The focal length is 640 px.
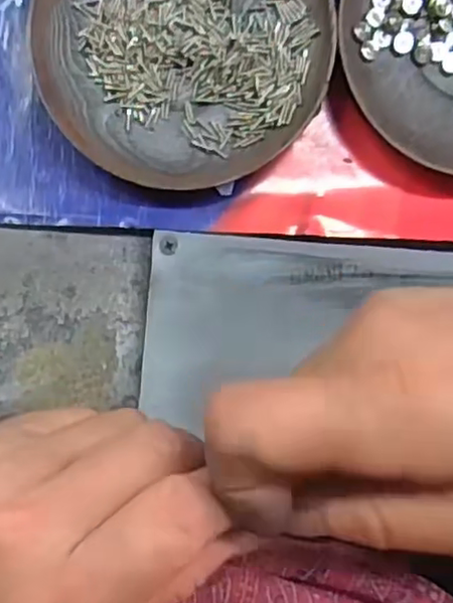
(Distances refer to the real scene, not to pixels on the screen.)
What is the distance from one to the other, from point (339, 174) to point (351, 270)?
0.04 metres

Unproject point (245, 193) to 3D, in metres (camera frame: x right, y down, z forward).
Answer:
(0.006, -0.044, 0.274)

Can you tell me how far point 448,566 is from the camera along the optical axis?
40.1 centimetres

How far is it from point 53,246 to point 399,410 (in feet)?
0.57

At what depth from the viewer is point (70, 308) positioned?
0.27 meters

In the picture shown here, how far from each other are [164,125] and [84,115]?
3.3 cm

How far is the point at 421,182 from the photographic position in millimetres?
284

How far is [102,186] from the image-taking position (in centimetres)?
26.7

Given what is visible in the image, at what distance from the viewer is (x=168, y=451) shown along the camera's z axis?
0.17 m

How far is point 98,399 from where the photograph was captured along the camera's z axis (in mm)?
269

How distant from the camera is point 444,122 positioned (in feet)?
0.90

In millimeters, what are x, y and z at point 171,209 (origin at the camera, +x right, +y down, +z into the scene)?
(-24, -37, 270)

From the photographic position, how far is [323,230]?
27.2 cm

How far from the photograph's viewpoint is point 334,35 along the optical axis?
10.32 inches

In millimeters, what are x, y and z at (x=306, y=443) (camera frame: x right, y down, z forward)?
(17, 32, 144)
